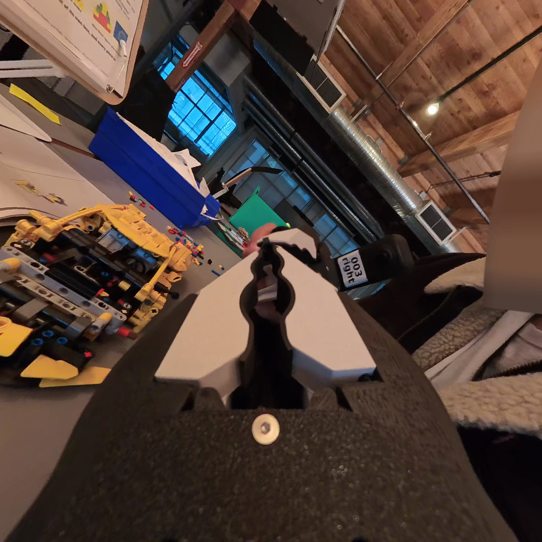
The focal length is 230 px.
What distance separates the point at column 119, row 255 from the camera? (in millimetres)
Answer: ~219 millimetres.
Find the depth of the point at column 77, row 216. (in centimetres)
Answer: ~18.6 centimetres.
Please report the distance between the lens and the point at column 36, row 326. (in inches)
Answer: ~5.1 inches.
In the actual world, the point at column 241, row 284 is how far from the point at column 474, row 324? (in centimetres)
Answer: ~29.6 centimetres.
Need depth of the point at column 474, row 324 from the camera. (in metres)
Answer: ~0.259 metres.
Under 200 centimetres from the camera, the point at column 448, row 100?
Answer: No.
